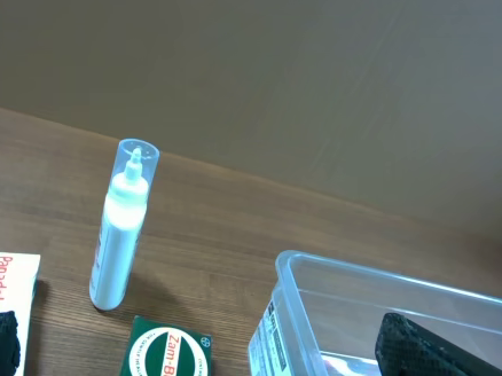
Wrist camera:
Is the bottle to the right of the parallel jaws?

No.

Along the image's horizontal axis, which side of the green Zam-Buk box at (167, 361) do the jaws fall on?

Right.

Would a 31 centimetres advance along the gripper axis move the fingertips beyond the level of the bottle?

Yes.

Direction in the image for moving the bottle to the green Zam-Buk box at (167, 361)? Answer up or down.

Down.

